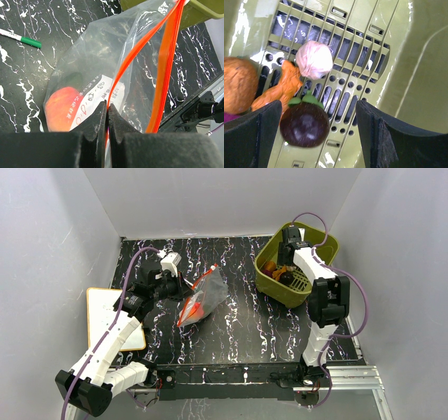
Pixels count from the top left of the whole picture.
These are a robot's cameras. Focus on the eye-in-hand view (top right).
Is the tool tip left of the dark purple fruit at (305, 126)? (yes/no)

No

